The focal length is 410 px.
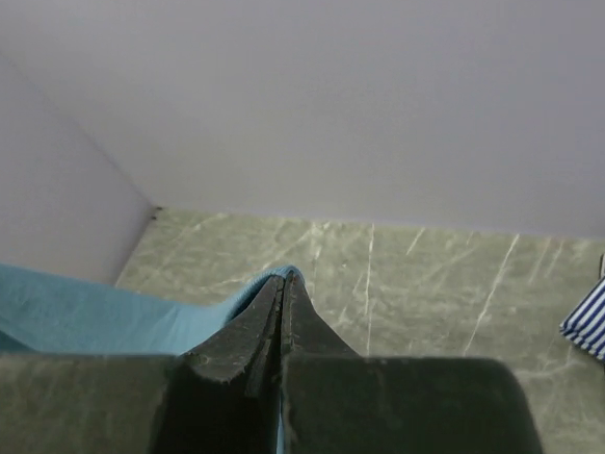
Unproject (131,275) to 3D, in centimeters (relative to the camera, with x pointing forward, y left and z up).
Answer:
(90.3, 38.1, -10.8)

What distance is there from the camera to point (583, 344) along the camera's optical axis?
1.668 ft

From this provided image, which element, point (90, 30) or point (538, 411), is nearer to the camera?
point (538, 411)

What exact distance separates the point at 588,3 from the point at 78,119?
832mm

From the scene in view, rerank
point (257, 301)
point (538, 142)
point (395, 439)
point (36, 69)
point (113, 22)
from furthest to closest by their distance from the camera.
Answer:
1. point (36, 69)
2. point (113, 22)
3. point (538, 142)
4. point (257, 301)
5. point (395, 439)

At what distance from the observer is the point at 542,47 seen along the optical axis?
1.333 ft

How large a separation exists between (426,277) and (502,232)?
14.6cm

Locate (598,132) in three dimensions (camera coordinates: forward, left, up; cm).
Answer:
(46.6, -33.9, 10.8)

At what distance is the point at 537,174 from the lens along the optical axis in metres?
0.55

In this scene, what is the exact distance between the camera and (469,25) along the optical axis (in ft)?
1.35

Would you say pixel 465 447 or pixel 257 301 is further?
pixel 257 301

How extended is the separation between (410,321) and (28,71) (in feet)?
2.60

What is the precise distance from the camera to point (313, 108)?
1.887 feet

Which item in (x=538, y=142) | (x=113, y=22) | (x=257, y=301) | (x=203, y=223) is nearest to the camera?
(x=257, y=301)

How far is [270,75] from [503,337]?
1.607ft

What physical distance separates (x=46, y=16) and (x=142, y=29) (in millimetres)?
170

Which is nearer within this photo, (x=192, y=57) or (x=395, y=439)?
(x=395, y=439)

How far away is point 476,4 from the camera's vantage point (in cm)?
39.2

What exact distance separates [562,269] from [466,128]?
0.28 meters

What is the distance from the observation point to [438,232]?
2.336 feet

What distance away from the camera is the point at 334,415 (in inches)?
1.20

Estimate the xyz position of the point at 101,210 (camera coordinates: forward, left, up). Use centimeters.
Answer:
(91.4, 45.4, 3.6)

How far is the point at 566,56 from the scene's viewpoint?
40.6 centimetres
